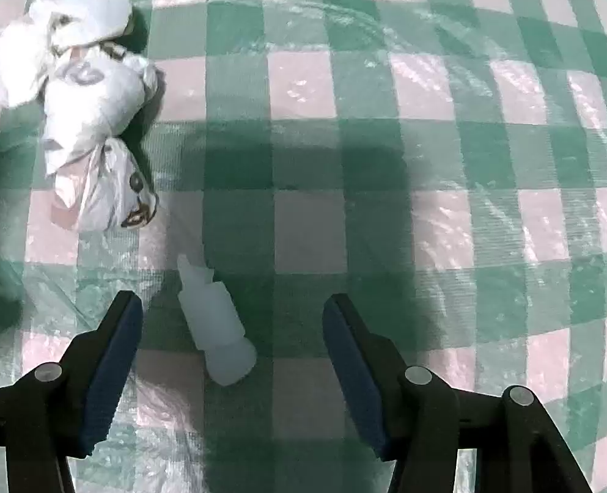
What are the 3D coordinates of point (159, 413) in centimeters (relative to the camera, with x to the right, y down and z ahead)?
(-5.7, 7.3, 14.0)

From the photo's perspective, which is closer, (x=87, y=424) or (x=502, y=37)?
(x=87, y=424)

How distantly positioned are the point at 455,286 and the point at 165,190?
13.4 cm

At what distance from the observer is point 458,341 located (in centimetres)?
15.3

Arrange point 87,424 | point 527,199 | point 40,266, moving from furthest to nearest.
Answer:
point 527,199 → point 40,266 → point 87,424

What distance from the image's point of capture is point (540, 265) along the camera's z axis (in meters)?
0.159

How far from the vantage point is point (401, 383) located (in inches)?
3.22

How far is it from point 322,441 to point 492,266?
0.345ft

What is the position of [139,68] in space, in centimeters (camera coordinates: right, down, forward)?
(-6.6, -7.4, 13.4)

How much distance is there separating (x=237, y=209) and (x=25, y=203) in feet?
0.343

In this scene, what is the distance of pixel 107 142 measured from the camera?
0.407 ft

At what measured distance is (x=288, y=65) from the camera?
0.162 metres

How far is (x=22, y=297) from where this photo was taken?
0.456 feet

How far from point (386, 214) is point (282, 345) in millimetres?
69

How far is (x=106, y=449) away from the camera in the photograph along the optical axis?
134mm

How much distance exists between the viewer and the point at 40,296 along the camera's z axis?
141 millimetres

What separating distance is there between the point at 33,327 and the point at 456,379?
19.1cm

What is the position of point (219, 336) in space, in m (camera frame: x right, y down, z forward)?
(-0.030, 0.034, 0.137)

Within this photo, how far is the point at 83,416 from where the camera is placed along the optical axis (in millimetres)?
63

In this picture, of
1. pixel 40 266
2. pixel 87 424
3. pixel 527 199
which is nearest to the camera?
pixel 87 424

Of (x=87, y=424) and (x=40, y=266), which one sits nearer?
(x=87, y=424)

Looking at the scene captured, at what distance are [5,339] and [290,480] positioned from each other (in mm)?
145
